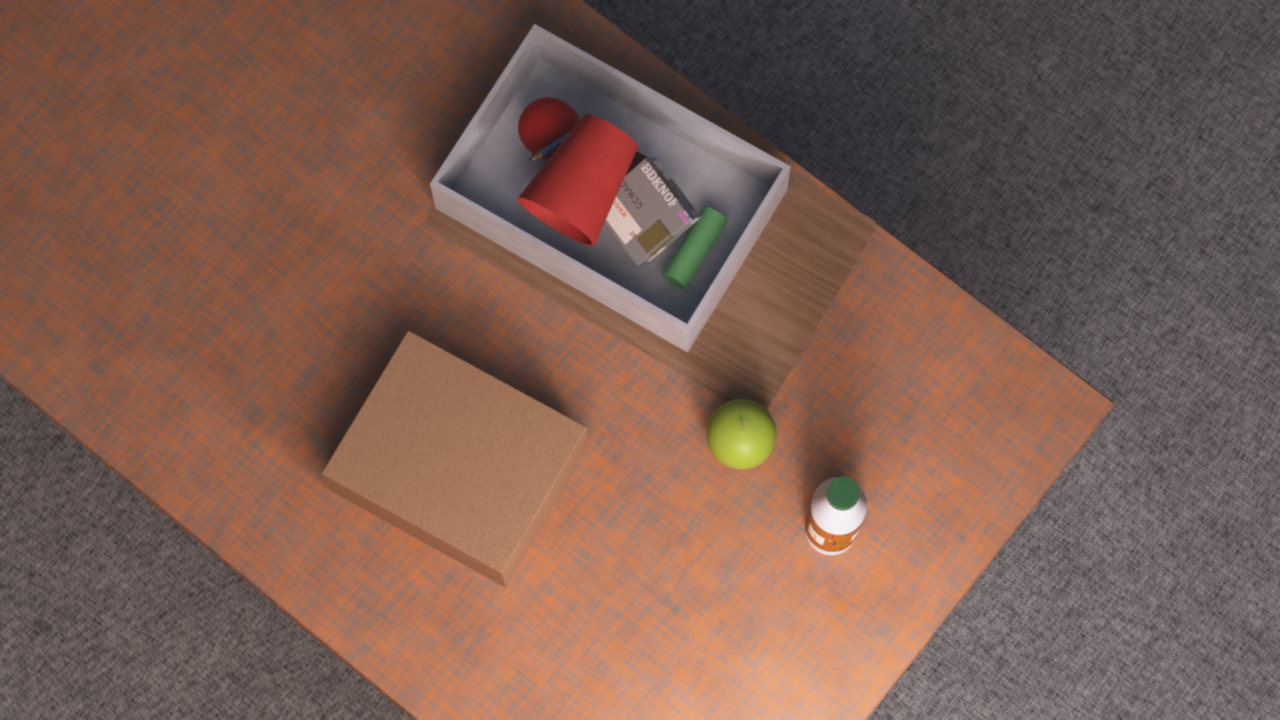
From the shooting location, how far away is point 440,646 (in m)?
2.573

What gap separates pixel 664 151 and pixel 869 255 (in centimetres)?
23.7

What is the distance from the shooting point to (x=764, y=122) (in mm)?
3365

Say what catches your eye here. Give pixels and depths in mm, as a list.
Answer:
- box (456, 458): 2545 mm

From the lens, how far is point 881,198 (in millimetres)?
3337

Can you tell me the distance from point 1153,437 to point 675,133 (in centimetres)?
87.3

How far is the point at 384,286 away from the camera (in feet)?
8.768

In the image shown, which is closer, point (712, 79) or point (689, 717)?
point (689, 717)

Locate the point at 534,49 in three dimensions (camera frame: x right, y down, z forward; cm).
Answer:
(-10.8, -31.9, 269.9)

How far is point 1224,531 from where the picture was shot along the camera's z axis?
322.2 cm

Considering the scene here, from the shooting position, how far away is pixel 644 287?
8.753 ft

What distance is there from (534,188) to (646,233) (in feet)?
0.413

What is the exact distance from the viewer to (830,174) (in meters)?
3.346

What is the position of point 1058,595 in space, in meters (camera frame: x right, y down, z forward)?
(0.509, 0.287, 3.200)

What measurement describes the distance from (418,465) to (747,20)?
107.6cm

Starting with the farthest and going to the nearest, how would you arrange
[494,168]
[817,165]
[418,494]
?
[817,165] → [494,168] → [418,494]

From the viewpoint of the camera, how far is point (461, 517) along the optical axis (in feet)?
8.298

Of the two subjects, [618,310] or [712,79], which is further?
[712,79]
